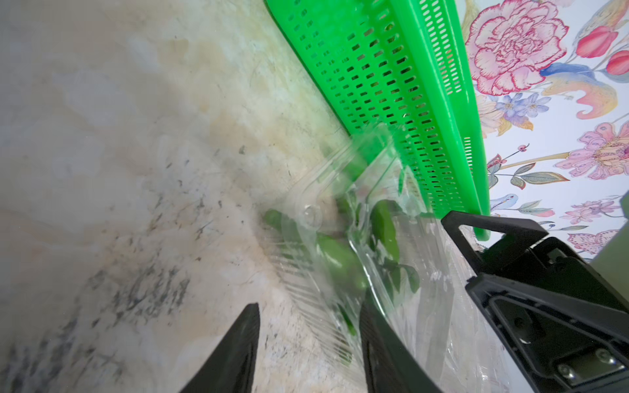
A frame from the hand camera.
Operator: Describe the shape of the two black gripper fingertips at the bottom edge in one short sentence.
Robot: They are narrow and taper towards their tips.
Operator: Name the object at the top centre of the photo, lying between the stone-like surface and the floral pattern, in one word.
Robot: Basket
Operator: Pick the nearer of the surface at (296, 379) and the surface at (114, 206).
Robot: In the depth comparison of the surface at (296, 379) and the surface at (114, 206), the closer one is the surface at (114, 206).
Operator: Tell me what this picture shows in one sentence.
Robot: A gripper with black fingers reaches towards a clear plastic package with green items inside, on a mottled beige surface next to a bright green perforated basket and a floral-patterned covering.
